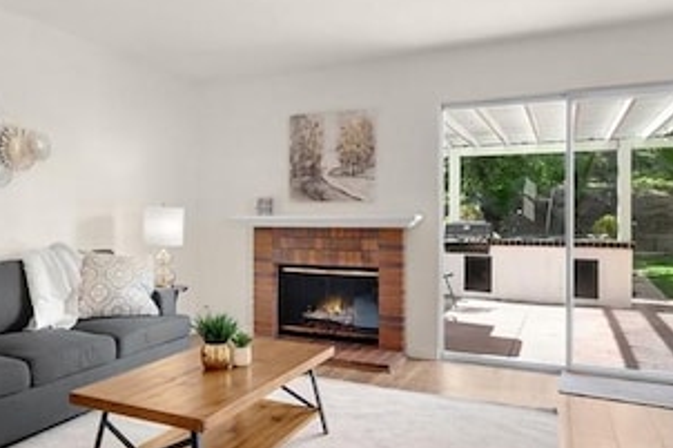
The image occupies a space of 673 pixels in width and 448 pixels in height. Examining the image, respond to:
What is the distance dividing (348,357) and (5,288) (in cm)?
272

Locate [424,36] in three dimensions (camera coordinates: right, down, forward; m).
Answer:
(0.62, -1.44, 4.70)

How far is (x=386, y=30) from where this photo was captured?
4.48m

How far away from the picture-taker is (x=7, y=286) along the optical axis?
330 cm

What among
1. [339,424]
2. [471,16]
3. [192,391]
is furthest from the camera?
[471,16]

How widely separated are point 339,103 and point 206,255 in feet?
6.56

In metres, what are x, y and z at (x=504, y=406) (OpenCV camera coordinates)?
(0.97, 1.10, 3.88)

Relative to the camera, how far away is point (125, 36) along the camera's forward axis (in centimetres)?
434

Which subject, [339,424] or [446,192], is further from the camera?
[446,192]

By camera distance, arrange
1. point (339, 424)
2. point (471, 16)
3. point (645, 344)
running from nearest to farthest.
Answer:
point (339, 424), point (471, 16), point (645, 344)

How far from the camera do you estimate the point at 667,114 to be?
481 cm

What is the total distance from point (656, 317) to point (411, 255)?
1826mm

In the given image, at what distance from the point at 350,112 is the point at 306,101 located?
1.52 feet

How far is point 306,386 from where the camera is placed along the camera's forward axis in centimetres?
409

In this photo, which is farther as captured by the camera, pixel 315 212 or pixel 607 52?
pixel 315 212

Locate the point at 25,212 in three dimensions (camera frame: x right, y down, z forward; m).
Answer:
(-2.18, -0.08, 3.83)

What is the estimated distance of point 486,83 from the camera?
504 cm

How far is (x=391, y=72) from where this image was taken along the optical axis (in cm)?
532

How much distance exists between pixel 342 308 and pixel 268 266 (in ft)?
2.57

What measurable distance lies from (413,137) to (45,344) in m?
3.44

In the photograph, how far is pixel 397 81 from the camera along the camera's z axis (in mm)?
5292

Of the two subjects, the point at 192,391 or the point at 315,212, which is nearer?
the point at 192,391

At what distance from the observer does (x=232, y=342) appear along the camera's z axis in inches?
110
